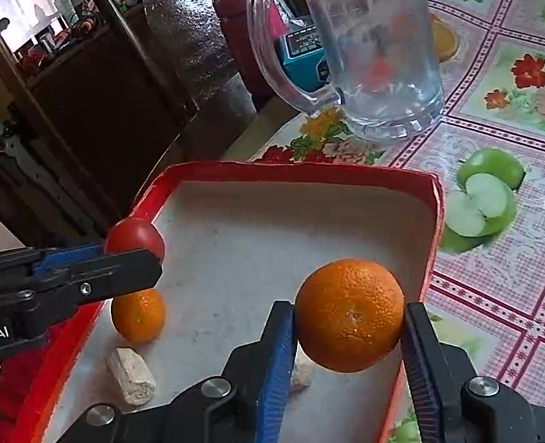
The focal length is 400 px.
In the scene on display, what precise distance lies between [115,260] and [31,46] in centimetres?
120.5

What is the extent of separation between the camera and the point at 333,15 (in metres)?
0.217

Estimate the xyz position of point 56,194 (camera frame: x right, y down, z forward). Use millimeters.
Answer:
(-675, -76, 1088)

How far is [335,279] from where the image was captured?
115 mm

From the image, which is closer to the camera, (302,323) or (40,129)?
(302,323)

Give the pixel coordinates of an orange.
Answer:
(349, 313)

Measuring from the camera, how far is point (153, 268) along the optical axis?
0.175 m

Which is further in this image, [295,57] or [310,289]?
[295,57]

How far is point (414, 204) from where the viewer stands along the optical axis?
0.669ft

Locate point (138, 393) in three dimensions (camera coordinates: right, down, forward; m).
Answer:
(-0.078, 0.094, 0.196)

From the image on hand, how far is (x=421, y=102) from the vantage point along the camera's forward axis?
0.248 meters

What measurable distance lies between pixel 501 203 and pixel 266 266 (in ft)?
0.466

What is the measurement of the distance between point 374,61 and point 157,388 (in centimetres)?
23.8

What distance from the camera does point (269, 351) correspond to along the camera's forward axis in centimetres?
9.7

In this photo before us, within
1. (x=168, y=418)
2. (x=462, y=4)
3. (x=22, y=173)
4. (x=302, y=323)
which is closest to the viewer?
(x=168, y=418)

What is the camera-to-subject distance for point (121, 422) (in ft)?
0.241

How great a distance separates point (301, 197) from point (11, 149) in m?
1.089

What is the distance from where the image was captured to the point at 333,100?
266mm
